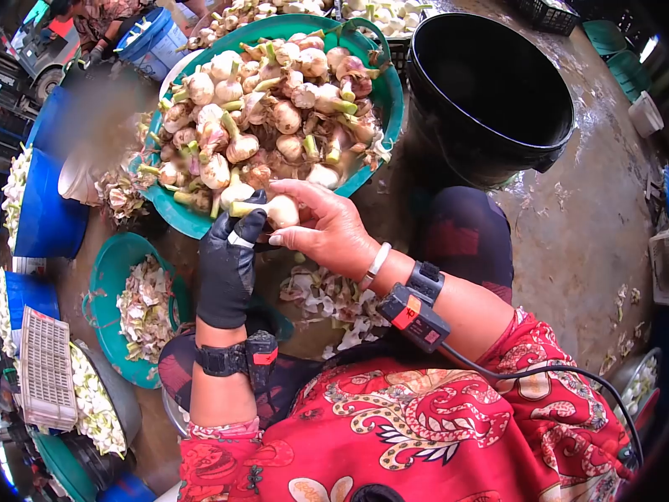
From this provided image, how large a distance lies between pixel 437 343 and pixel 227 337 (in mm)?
217

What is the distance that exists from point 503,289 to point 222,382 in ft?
1.153

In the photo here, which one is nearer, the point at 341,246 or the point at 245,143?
the point at 341,246

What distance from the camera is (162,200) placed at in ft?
1.382

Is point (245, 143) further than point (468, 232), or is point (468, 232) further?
point (245, 143)

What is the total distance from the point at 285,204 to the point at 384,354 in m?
0.237

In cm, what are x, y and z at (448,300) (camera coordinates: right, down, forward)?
(11.4, 5.0, 23.5)

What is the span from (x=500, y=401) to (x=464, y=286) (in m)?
0.125

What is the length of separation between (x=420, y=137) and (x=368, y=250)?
373mm

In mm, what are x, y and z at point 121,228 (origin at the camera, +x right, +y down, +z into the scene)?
(-968, -92, 872)

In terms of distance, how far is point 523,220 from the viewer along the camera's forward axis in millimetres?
663

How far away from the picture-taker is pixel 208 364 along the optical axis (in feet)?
0.796

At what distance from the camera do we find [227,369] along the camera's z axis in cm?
24.8

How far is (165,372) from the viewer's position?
318 mm

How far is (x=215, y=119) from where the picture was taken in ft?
1.267

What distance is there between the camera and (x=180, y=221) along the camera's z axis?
1.319 feet

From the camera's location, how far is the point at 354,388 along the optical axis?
25.3 cm

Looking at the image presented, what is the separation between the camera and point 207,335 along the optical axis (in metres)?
0.248

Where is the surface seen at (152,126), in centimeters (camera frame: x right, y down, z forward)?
(-44.0, -29.9, 45.2)

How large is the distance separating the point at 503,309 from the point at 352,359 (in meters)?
0.218
